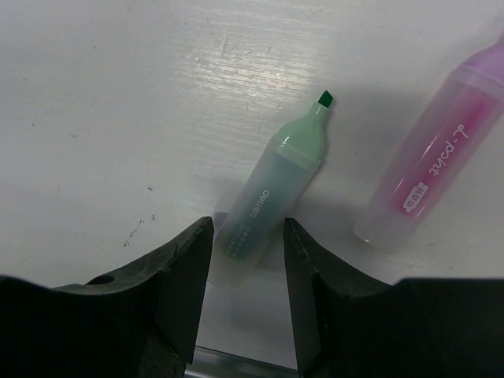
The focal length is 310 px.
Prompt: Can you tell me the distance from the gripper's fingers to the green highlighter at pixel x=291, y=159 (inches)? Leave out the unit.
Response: 1.5

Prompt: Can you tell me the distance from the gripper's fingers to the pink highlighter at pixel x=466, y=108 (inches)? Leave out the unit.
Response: 4.1

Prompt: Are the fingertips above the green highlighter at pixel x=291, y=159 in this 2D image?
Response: no

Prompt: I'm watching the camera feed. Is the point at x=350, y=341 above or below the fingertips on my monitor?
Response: below

